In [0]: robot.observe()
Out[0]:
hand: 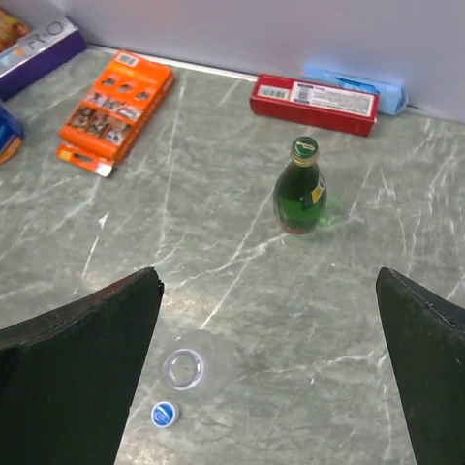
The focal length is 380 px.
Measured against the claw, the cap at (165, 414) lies left.
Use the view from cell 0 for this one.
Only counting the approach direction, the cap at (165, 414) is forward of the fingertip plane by 39 mm.
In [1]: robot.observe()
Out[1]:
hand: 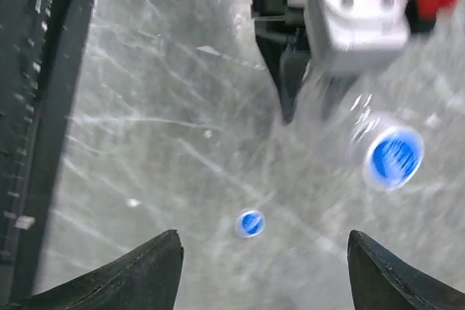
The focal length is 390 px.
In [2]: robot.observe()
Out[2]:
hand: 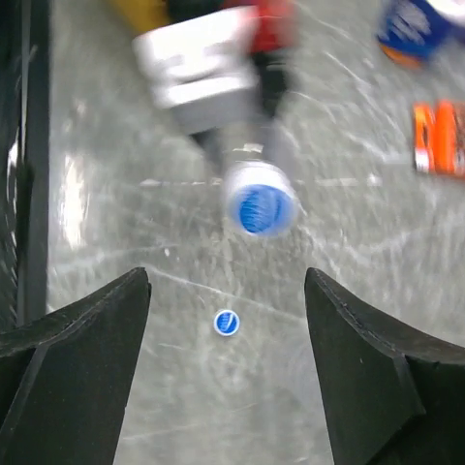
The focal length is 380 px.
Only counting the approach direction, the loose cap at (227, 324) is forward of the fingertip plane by 118 mm.
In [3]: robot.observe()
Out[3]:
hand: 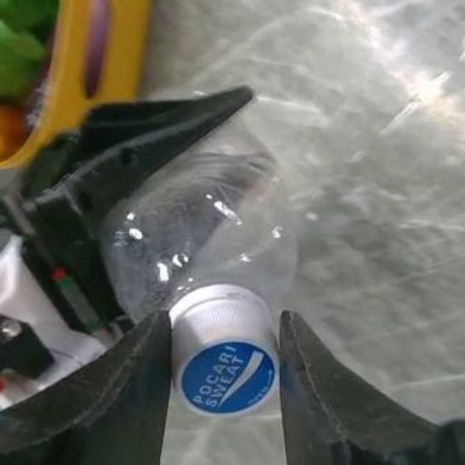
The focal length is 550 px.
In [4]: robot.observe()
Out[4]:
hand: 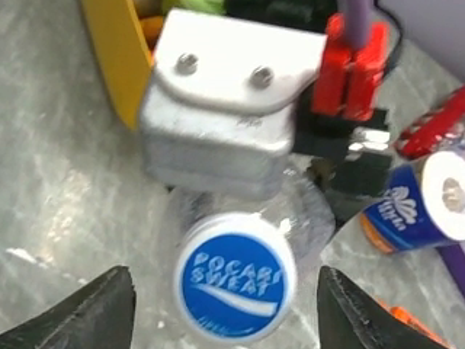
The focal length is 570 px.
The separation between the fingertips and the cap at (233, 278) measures 17 mm.
